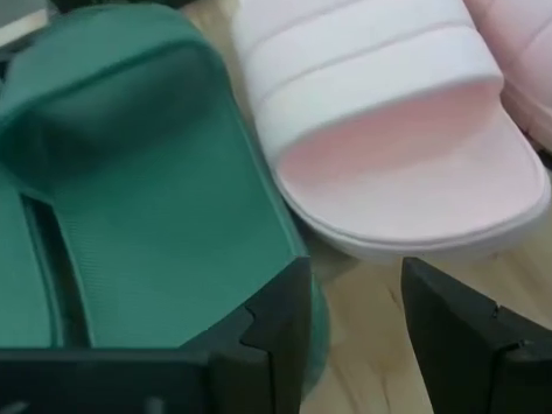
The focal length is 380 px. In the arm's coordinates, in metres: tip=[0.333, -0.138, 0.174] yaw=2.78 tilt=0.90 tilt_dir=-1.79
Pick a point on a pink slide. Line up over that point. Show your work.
Pink slide: pixel (409, 173)
Where the gripper would land: (381, 363)
Error right in the picture ~ 0.019 m
Error up in the picture ~ 0.039 m
Picture right, in the arm's axes = (cos(yaw), sin(yaw)) = (cos(2.78), sin(2.78)) = (-0.935, 0.354)
Picture up, in the arm's axes = (-sin(yaw), cos(yaw)) = (-0.354, -0.935)
Move = error right * picture right + error up * picture up = 0.019 * (-0.935, 0.354) + 0.039 * (-0.354, -0.935) = (-0.032, -0.030) m
New position = tip + move = (0.333, -0.138) + (-0.032, -0.030) = (0.301, -0.168) m
Length of the move = sqrt((-0.032)**2 + (-0.030)**2) = 0.044 m
Lined up before moving (within 0.02 m)? 0.044 >= 0.02, so no
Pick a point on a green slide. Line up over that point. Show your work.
Green slide: pixel (121, 139)
Where the gripper would land: (381, 363)
Error right in the picture ~ -0.103 m
Error up in the picture ~ 0.072 m
Picture right, in the arm's axes = (cos(yaw), sin(yaw)) = (cos(2.78), sin(2.78)) = (-0.935, 0.354)
Picture up, in the arm's axes = (-sin(yaw), cos(yaw)) = (-0.354, -0.935)
Move = error right * picture right + error up * picture up = -0.103 * (-0.935, 0.354) + 0.072 * (-0.354, -0.935) = (0.071, -0.104) m
New position = tip + move = (0.333, -0.138) + (0.071, -0.104) = (0.404, -0.242) m
Length of the move = sqrt(0.071**2 + (-0.104)**2) = 0.126 m
Lined up before moving (within 0.02 m)? 0.126 >= 0.02, so no
